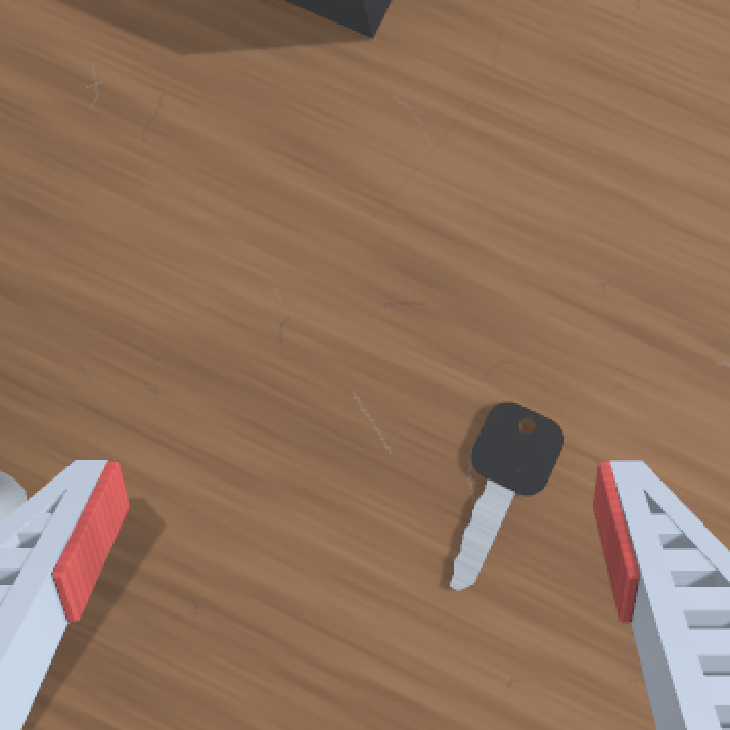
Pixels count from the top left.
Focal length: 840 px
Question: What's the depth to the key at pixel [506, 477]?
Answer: 19.2 centimeters

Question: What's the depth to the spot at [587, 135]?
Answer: 19.4 centimeters

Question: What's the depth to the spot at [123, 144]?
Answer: 20.9 centimeters

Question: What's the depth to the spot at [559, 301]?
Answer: 19.4 centimeters

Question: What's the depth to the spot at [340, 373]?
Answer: 20.1 centimeters

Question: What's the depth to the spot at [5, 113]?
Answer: 21.3 centimeters

